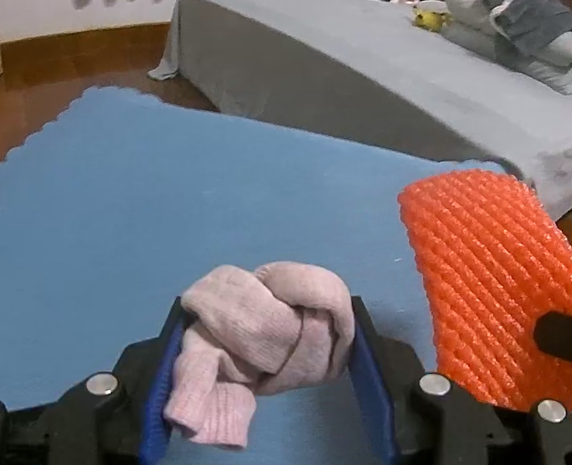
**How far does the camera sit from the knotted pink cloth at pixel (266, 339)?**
96 millimetres or so.

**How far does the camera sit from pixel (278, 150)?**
430 millimetres or so.

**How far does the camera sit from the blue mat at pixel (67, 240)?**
281 millimetres or so.

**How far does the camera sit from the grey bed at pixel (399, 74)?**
969 millimetres or so.

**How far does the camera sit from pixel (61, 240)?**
280 millimetres or so.

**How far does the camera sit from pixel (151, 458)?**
64 millimetres or so.

